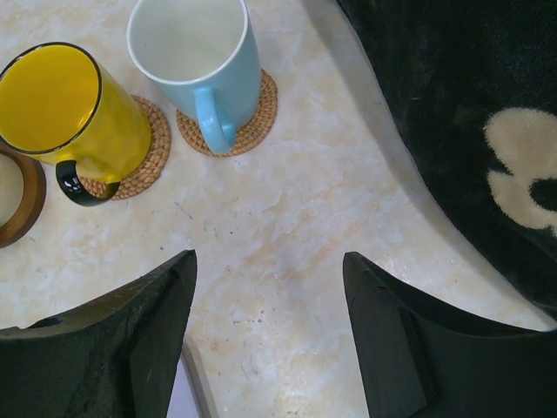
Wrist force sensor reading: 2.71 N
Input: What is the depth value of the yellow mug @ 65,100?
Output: roughly 295 mm
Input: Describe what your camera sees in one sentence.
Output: Two empty mugs stand on round woven coasters on a pale marbled surface, with a dark fuzzy cloth to the right and two black gripper fingers reaching in from below.
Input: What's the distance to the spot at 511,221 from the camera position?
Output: roughly 212 mm
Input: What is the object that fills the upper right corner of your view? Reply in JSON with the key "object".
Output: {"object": "dark fuzzy cloth with a cream flower-like pattern"}
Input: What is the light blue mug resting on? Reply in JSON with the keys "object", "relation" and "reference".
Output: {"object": "light blue mug", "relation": "on", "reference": "round woven coaster"}
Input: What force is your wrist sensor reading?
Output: The wrist force sensor reads 2.71 N.
